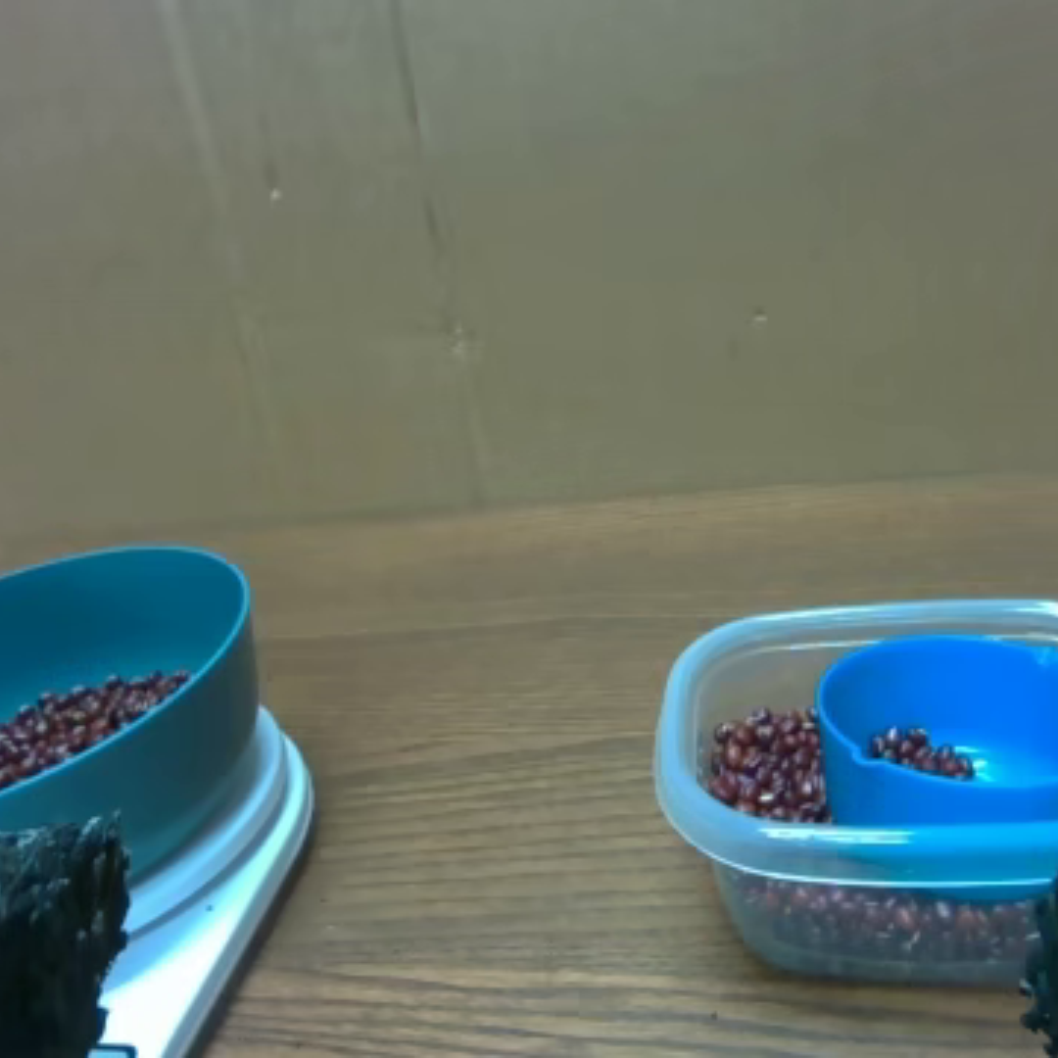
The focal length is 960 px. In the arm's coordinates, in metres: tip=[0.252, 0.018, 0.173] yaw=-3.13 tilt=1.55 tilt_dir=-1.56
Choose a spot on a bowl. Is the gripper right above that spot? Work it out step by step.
Bowl: at (121, 612)
Where the gripper would land: below the picture
Error right in the picture ≈ -0.216 m
Error up in the picture ≈ 0.275 m
Picture right, in the arm's axes = (cos(yaw), sin(yaw)) = (cos(-3.13), sin(-3.13)) = (-1.000, -0.012)
Picture up, in the arm's axes = (-sin(yaw), cos(yaw)) = (0.012, -1.000)
Move = error right * picture right + error up * picture up = -0.216 * (-1.000, -0.012) + 0.275 * (0.012, -1.000) = (0.219, -0.272) m
New position = tip + move = (0.252, 0.018) + (0.219, -0.272) = (0.471, -0.254) m
Distance to move = sqrt(0.219^2 + (-0.272)^2) = 0.349 m
Lined up (within 0.02 m)? 0.349 >= 0.02, so no
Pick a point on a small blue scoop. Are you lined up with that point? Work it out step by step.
Small blue scoop: at (1003, 700)
Where the gripper would land: below the picture
Error right in the picture ≈ 0.120 m
Error up in the picture ≈ 0.191 m
Picture right, in the arm's axes = (cos(yaw), sin(yaw)) = (cos(-3.13), sin(-3.13)) = (-1.000, -0.012)
Picture up, in the arm's axes = (-sin(yaw), cos(yaw)) = (0.012, -1.000)
Move = error right * picture right + error up * picture up = 0.120 * (-1.000, -0.012) + 0.191 * (0.012, -1.000) = (-0.118, -0.192) m
New position = tip + move = (0.252, 0.018) + (-0.118, -0.192) = (0.134, -0.174) m
Distance to move = sqrt((-0.118)^2 + (-0.192)^2) = 0.225 m
Lined up (within 0.02 m)? 0.225 >= 0.02, so no
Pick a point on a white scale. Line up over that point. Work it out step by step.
White scale: at (207, 894)
Where the gripper would land: below the picture
Error right in the picture ≈ -0.154 m
Error up in the picture ≈ 0.165 m
Picture right, in the arm's axes = (cos(yaw), sin(yaw)) = (cos(-3.13), sin(-3.13)) = (-1.000, -0.012)
Picture up, in the arm's axes = (-sin(yaw), cos(yaw)) = (0.012, -1.000)
Move = error right * picture right + error up * picture up = -0.154 * (-1.000, -0.012) + 0.165 * (0.012, -1.000) = (0.156, -0.163) m
New position = tip + move = (0.252, 0.018) + (0.156, -0.163) = (0.408, -0.145) m
Distance to move = sqrt(0.156^2 + (-0.163)^2) = 0.226 m
Lined up already (within 0.02 m)? 0.226 >= 0.02, so no
